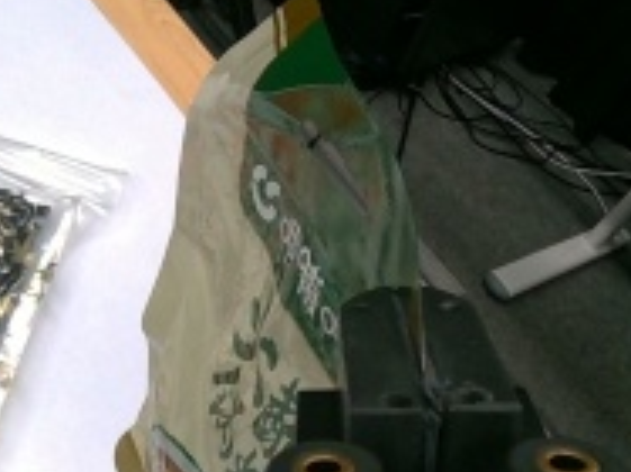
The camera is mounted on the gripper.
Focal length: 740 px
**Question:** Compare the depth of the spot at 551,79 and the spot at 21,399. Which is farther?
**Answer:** the spot at 551,79

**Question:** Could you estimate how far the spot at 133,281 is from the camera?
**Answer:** about 0.4 meters

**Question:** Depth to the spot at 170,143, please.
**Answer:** about 0.5 meters

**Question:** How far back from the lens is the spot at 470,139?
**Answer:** about 1.9 meters

